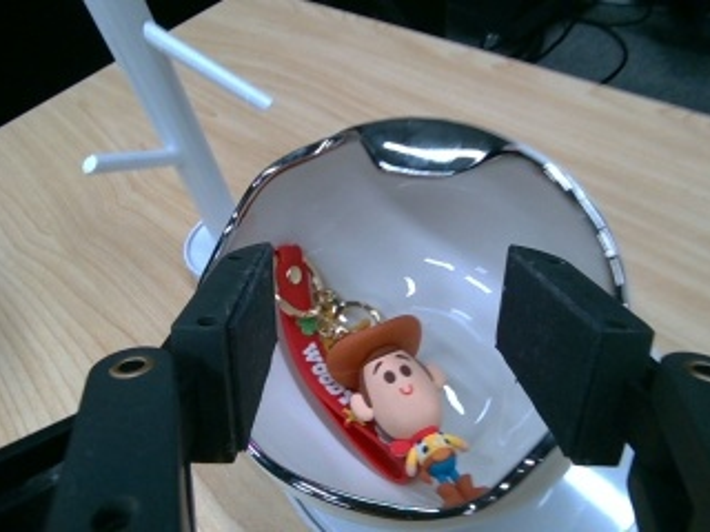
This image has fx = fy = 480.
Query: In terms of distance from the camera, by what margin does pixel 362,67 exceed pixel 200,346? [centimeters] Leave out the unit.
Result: 32.0
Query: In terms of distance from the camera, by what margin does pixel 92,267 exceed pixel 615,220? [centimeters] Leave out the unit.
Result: 4.1
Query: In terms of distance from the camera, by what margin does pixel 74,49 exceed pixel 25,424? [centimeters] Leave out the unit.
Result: 40.1
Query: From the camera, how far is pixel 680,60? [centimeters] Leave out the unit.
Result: 132.2
